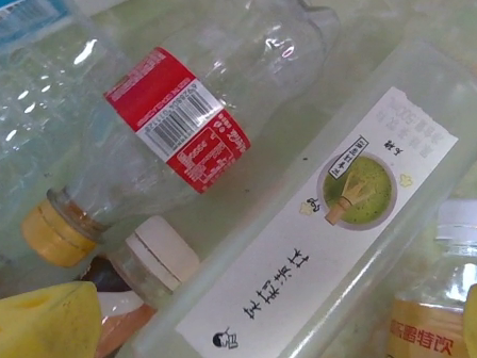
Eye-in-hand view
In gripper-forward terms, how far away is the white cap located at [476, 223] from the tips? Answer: 6.9 centimetres ahead.
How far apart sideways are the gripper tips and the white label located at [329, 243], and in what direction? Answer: Best guess: 1.7 centimetres right.
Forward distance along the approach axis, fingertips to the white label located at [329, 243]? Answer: Something like 4.5 centimetres.
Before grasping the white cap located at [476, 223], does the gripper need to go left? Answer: No
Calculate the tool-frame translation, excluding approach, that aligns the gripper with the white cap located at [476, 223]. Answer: The gripper should go 8.1 centimetres right and 4.0 centimetres down.
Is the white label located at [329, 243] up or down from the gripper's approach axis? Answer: Move the gripper down.
